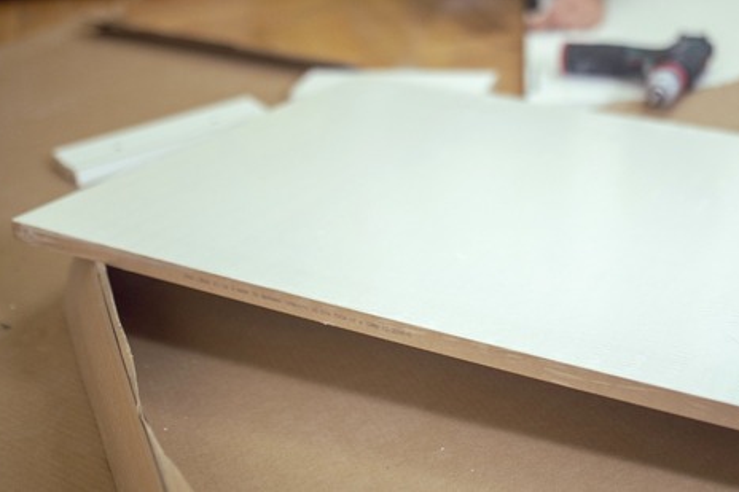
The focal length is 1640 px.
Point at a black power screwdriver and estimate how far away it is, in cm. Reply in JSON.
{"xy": [644, 66], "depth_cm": 208.8}
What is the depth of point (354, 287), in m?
1.564
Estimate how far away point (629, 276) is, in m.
1.570
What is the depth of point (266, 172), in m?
1.749
